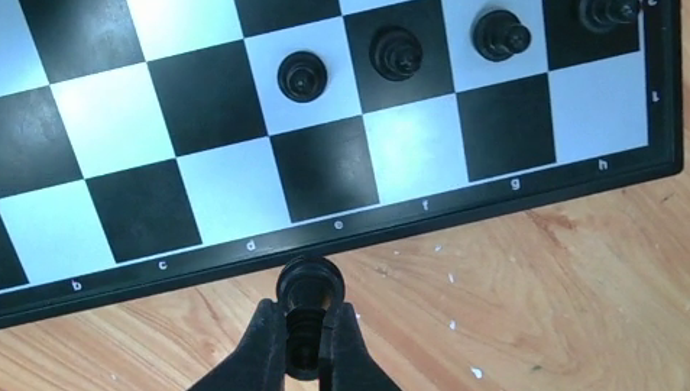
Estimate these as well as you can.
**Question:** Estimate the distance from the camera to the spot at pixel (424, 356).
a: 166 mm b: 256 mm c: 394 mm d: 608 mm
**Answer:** b

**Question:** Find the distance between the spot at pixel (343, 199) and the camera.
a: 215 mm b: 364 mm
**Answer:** a

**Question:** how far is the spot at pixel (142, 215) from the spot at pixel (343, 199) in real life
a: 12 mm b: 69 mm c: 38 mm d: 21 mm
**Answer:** b

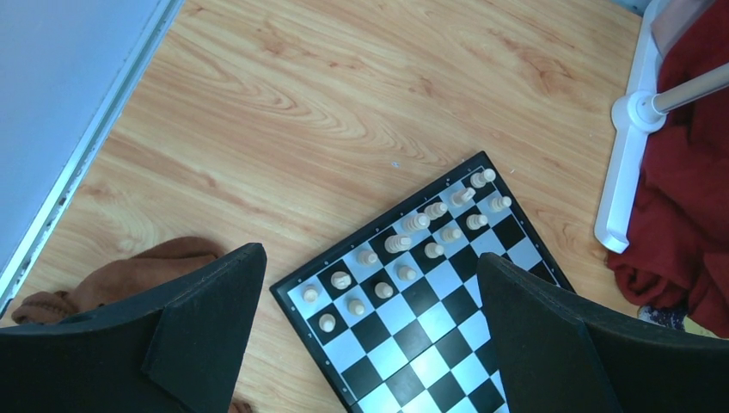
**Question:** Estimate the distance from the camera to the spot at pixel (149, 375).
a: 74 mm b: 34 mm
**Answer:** a

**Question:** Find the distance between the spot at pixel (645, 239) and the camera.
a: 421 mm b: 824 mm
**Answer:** a

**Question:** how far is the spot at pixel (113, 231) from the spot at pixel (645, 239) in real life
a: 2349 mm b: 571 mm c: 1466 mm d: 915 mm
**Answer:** b

